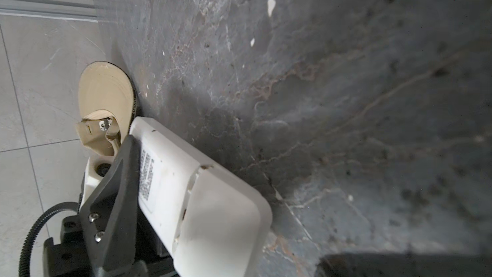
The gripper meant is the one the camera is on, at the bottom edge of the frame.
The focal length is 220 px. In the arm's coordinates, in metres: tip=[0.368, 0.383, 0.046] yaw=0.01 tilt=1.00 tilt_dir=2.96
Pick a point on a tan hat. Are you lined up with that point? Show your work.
Tan hat: pixel (105, 89)
Going straight down, the gripper lands at: (229, 272)
Offset right in the picture ≈ -0.352 m
Offset up in the picture ≈ 0.049 m
Picture right, in the arm's axes = (cos(yaw), sin(yaw)) = (cos(0.01), sin(0.01)) = (1.000, 0.010)
Picture up, in the arm's axes = (-sin(yaw), cos(yaw)) = (-0.010, 1.000)
Move = offset right × picture right + offset up × picture up = -0.352 × (1.000, 0.010) + 0.049 × (-0.010, 1.000) = (-0.352, 0.045) m
New position = tip + move = (0.368, 0.383) + (-0.352, 0.045) = (0.016, 0.428) m
Distance to move = √((-0.352)² + 0.045²) = 0.355 m
Lined up (within 0.02 m)? 0.355 ≥ 0.02, so no
